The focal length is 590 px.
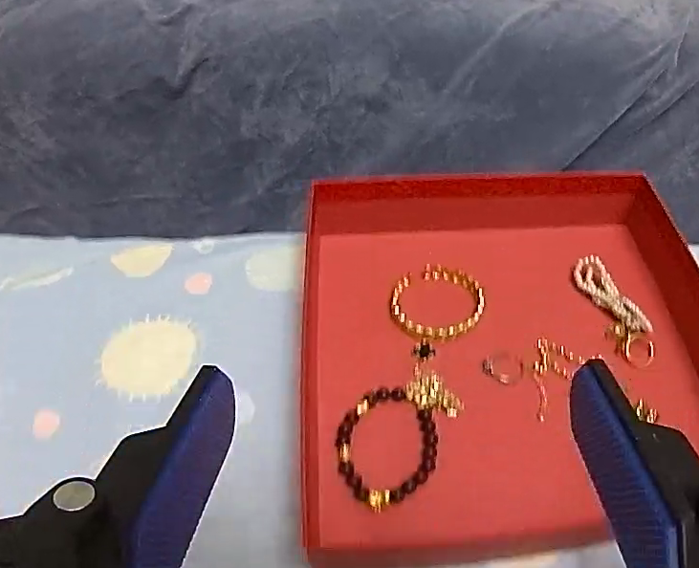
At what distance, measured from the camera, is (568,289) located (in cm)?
37.9

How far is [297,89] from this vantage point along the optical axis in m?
0.76

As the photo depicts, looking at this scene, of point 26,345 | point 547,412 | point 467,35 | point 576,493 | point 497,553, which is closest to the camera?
point 497,553

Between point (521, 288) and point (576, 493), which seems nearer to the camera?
point (576, 493)

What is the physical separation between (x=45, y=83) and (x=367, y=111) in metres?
0.48

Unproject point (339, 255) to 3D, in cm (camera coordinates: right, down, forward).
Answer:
(-0.7, -1.9, 40.7)

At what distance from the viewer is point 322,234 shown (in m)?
0.42

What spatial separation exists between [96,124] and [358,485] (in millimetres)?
711

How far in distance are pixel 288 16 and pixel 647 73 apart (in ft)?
1.65

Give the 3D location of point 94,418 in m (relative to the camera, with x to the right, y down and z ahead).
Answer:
(-0.150, 0.081, 0.320)

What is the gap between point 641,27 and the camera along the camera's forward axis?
2.331ft

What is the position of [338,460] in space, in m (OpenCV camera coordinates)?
(-0.007, 0.094, 0.305)

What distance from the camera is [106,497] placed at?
0.266ft

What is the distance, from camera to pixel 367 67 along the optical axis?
736 millimetres

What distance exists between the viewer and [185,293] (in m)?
0.39

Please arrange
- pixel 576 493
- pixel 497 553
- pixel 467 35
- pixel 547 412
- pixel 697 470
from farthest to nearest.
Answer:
1. pixel 467 35
2. pixel 547 412
3. pixel 576 493
4. pixel 497 553
5. pixel 697 470

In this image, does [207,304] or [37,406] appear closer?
[37,406]

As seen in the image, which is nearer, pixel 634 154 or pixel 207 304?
pixel 207 304

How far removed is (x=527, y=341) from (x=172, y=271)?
0.785 feet

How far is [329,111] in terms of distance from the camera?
2.523 ft

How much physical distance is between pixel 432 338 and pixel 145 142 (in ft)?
2.04

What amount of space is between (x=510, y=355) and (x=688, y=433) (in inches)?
4.72

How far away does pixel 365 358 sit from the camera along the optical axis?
0.35m
